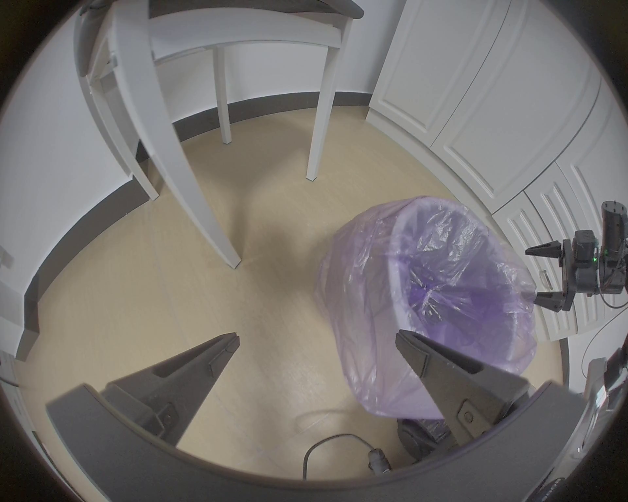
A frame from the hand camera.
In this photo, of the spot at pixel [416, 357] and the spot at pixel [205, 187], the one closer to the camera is the spot at pixel [416, 357].
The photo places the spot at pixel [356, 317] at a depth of 5.2 inches.
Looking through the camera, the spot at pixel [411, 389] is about 3.8 inches away.
